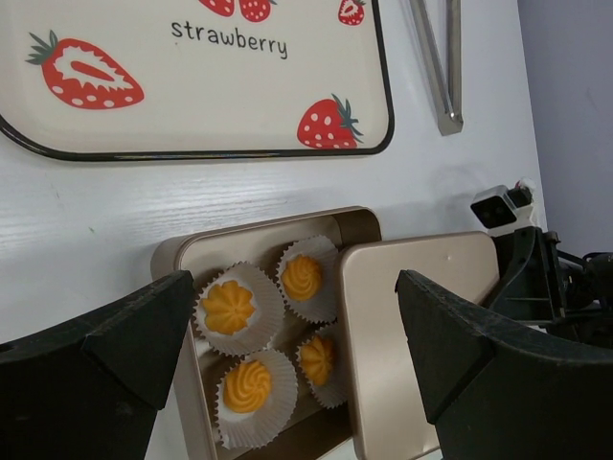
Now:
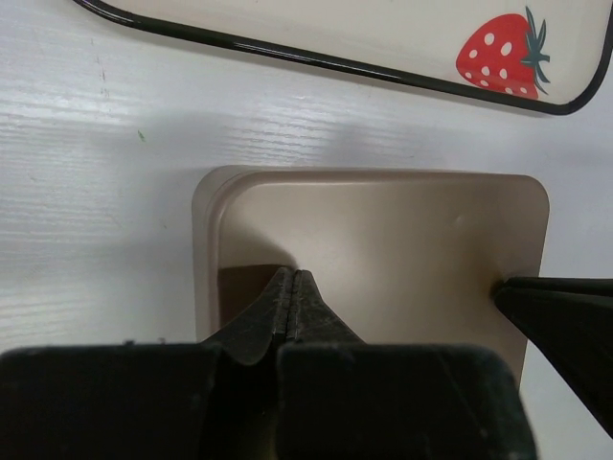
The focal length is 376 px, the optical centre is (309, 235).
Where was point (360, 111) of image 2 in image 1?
[241, 180]
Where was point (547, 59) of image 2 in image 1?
[356, 121]
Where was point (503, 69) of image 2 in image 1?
[329, 133]
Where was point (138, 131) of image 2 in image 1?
[88, 227]
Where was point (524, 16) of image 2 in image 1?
[332, 99]
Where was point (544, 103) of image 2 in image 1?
[362, 149]
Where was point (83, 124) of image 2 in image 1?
[48, 231]
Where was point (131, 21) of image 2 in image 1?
[71, 157]
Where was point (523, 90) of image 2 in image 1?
[346, 144]
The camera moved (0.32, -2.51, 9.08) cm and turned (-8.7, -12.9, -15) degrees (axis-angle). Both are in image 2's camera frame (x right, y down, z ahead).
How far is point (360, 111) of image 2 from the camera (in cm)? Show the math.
In image 1: (241, 180)
Lens distortion: small
With the camera's turn undone = (241, 180) rotated by (8.7, 12.9, 15) degrees = (349, 116)
Disparity in x = 349 - 360 = -11 px
Pixels from centre = 349 - 309 = 40 px
Depth = (focal length * move right - pixels from centre * move ahead) / disparity = (376 * 0.32 - 40 * 9.08) / (-11) = (120.32 - 363.2) / (-11) = -242.88 / (-11) = 22.1 cm
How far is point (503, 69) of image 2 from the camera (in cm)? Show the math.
In image 1: (329, 133)
Lens distortion: small
With the camera's turn undone = (329, 133) rotated by (8.7, 12.9, 15) degrees = (456, 84)
Disparity in x = 456 - 503 = -47 px
Pixels from centre = 456 - 309 = 147 px
Depth = (focal length * move right - pixels from centre * move ahead) / disparity = (376 * 0.32 - 147 * 9.08) / (-47) = (120.32 - 1334.76) / (-47) = -1214.44 / (-47) = 25.8 cm
